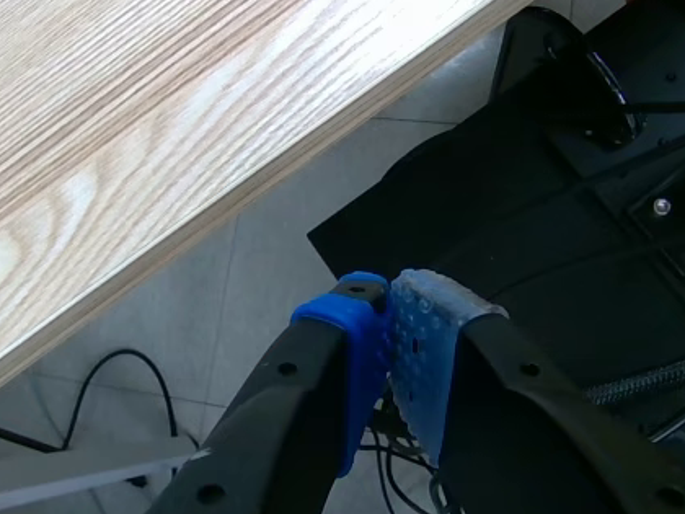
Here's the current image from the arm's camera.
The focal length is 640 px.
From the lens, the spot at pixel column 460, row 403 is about 97 mm away.
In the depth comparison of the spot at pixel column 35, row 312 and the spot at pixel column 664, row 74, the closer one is the spot at pixel column 35, row 312.
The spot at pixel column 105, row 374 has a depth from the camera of 955 mm.
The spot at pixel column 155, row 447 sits 780 mm from the camera.
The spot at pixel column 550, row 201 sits 392 mm from the camera.
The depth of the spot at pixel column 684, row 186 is 367 mm.
